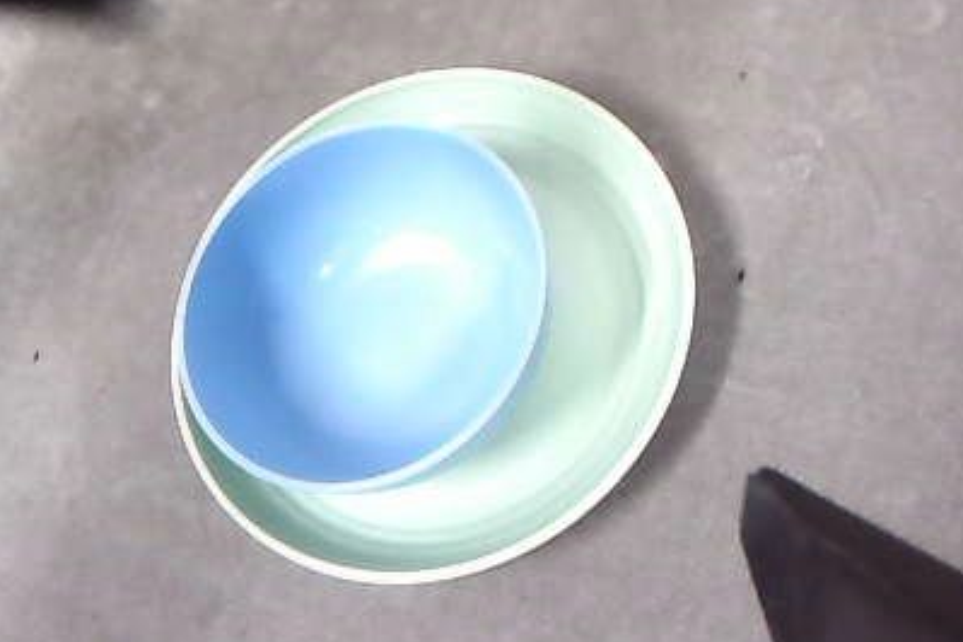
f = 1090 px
distance, fingertips to the blue bowl at pixel column 363, row 295 (m): 0.303
required lateral move for the green plate at pixel column 582, row 416: right
the green plate at pixel column 582, row 416 z distance from camera (m): 0.371
